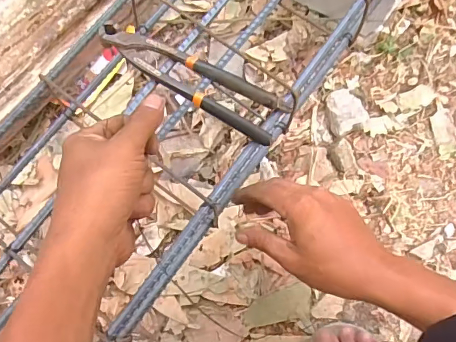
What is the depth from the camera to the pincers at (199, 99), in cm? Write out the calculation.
Edges: (101, 39), (271, 136)
True size across the line of sight ≈ 20.1 cm
Size in the image = √((271 - 101)² + (136 - 39)²) = 196 px
Focal length ≈ 420 px
Depth = focal length · true size / size in the image = 420 · 20.1 / 196 = 43.1 cm
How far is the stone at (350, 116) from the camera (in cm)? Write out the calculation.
Edges: (331, 92), (352, 130)
True size across the line of sight ≈ 6.2 cm
Size in the image = √((352 - 331)² + (130 - 92)²) = 43 px
Depth = focal length · true size / size in the image = 420 · 6.2 / 43 = 60.6 cm
